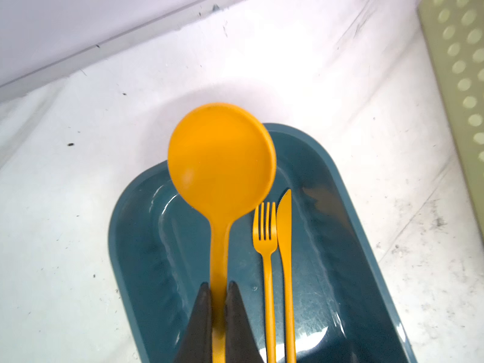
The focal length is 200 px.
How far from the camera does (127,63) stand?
203 mm

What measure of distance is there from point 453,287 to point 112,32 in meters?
0.419

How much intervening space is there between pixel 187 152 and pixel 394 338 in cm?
17.1

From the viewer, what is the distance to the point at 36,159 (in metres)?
0.195

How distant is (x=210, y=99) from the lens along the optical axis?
0.206 meters

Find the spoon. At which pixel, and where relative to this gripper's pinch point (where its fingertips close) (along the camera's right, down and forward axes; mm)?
(221, 160), offset (3, -57, -17)

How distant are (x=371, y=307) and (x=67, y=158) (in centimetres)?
29.7

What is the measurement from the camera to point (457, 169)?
0.214 metres

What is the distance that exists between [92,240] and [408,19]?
376mm

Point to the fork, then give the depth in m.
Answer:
(265, 227), 0.198 m

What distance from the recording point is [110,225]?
0.133m

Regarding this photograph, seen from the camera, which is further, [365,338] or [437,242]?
[437,242]

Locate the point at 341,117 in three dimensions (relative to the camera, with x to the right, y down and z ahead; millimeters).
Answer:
(96, -59, 211)

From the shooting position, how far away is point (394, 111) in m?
0.213

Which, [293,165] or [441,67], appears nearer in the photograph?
[293,165]

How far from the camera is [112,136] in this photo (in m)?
0.200

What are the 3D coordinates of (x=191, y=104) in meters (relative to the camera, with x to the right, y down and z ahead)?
(-0.053, -0.075, 0.205)

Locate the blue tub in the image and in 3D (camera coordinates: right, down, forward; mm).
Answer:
(344,220), at (68, 24, 148)

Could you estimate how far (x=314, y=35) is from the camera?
21.3 centimetres

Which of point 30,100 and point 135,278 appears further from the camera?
point 30,100
